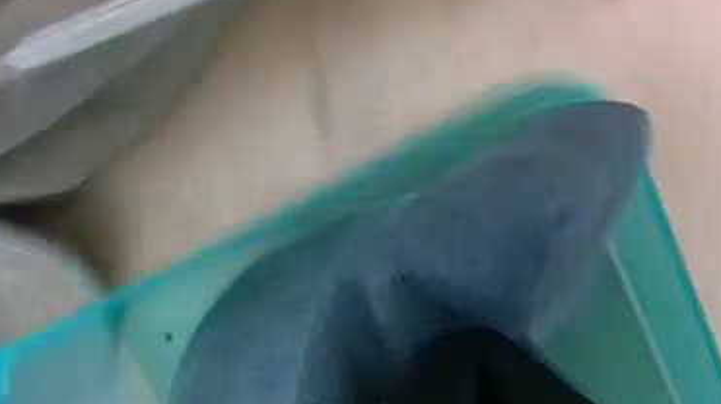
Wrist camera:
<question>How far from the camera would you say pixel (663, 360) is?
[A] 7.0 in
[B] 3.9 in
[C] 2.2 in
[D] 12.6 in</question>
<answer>[A]</answer>
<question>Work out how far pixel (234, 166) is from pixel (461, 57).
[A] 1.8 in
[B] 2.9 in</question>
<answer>[B]</answer>
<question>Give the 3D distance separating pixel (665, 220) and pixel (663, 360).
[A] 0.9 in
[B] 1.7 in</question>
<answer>[B]</answer>
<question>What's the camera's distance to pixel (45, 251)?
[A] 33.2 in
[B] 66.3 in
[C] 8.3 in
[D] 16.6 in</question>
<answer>[C]</answer>
